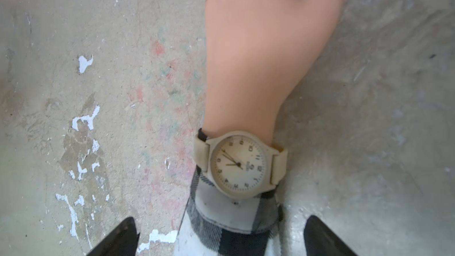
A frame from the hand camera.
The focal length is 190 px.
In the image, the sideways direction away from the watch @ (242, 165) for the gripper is left.
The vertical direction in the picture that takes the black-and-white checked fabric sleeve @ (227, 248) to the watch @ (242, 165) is up.
